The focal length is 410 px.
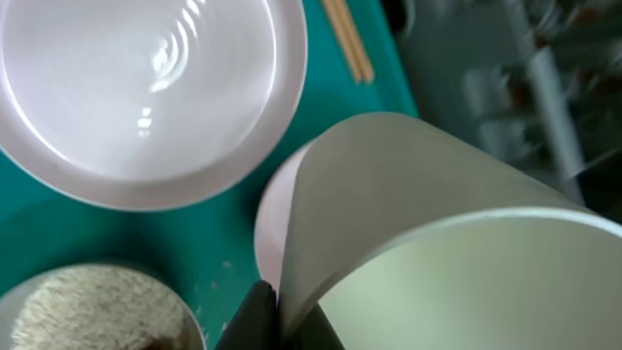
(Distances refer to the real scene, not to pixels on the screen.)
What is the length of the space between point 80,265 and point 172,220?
0.189 feet

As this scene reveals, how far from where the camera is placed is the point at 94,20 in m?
0.223

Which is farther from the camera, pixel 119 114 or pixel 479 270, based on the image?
pixel 119 114

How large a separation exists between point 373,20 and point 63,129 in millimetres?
203

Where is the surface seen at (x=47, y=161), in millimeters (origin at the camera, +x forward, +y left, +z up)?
(219, 148, 7)

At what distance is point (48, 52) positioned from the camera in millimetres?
218

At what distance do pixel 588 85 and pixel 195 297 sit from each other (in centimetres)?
32.8

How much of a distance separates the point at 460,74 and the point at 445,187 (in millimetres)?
194

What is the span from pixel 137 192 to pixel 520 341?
20.4 cm

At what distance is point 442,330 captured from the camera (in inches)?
4.99

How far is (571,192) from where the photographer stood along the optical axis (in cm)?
22.4

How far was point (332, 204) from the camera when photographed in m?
0.091

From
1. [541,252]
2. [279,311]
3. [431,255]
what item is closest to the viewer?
[279,311]

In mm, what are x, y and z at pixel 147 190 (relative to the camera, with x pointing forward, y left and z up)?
(240, 98, -10)

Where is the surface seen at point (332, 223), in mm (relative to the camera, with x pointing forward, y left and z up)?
(84, -4, -10)

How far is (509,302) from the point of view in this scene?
0.116 metres

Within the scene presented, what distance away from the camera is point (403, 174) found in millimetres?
88

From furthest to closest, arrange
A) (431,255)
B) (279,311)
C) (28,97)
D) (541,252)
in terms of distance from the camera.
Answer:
(28,97) → (431,255) → (541,252) → (279,311)

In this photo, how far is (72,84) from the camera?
0.224 meters

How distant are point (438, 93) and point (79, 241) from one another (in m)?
0.245

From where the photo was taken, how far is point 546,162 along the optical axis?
0.228m

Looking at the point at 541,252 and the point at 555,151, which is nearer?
the point at 541,252

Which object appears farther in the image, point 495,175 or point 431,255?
point 431,255
